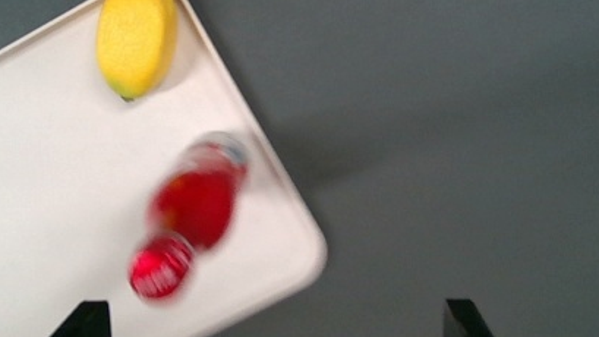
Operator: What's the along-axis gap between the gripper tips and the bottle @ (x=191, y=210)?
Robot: 140mm
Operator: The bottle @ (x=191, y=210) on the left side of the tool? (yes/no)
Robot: yes
